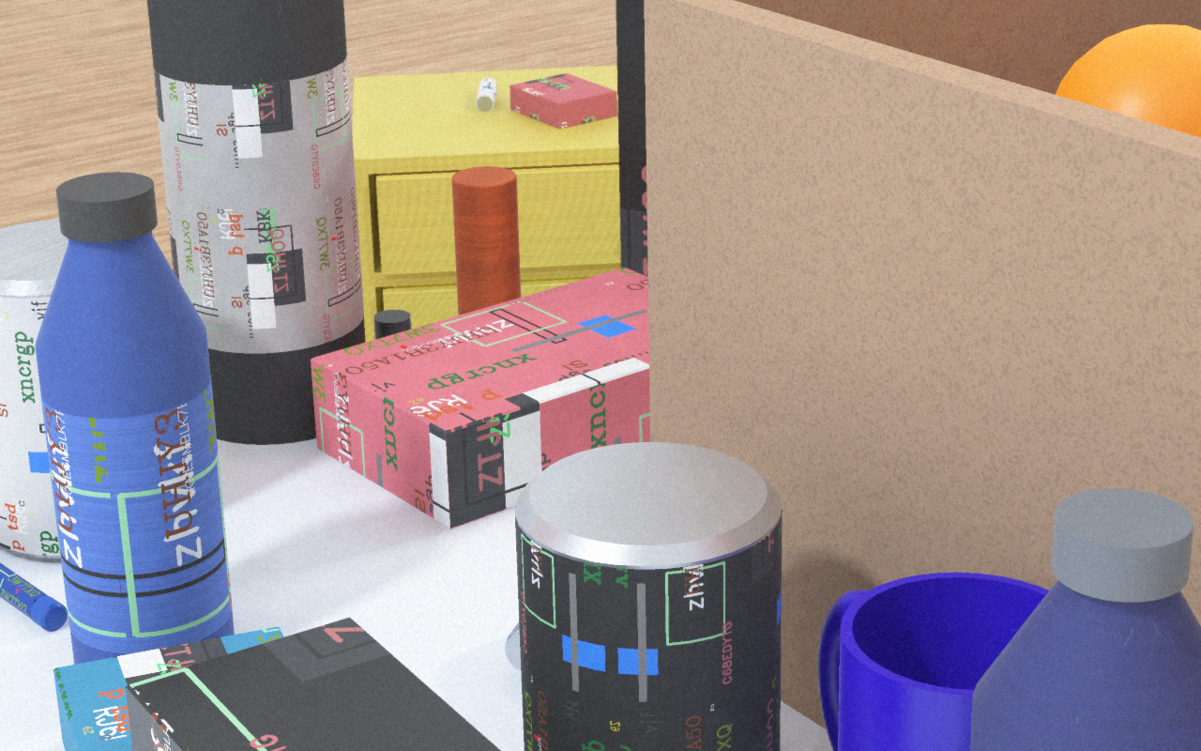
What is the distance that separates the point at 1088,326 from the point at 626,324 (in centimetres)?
37.2

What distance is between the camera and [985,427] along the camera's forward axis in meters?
0.65

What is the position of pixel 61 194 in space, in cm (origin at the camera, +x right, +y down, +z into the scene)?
(-16.6, -5.6, 72.7)

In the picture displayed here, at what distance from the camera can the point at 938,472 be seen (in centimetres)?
66.7

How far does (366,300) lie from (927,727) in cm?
171.3

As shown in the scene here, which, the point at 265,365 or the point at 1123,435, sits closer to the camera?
the point at 1123,435

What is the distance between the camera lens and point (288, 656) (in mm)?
632

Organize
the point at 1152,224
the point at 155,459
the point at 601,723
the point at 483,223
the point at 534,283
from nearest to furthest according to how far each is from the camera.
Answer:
the point at 1152,224 → the point at 601,723 → the point at 155,459 → the point at 483,223 → the point at 534,283

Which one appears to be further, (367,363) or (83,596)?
(367,363)

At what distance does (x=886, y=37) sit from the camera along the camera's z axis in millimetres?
775

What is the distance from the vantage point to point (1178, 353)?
58.1 cm

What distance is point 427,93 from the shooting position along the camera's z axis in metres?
2.41

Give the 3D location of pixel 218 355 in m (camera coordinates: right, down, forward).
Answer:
(-0.153, -0.008, 0.943)

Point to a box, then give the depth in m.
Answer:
(490, 395), 0.893 m

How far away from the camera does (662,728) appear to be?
0.64 metres

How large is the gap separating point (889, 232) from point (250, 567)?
305 mm

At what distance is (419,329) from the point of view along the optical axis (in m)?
0.96

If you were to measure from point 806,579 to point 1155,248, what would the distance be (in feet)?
0.64
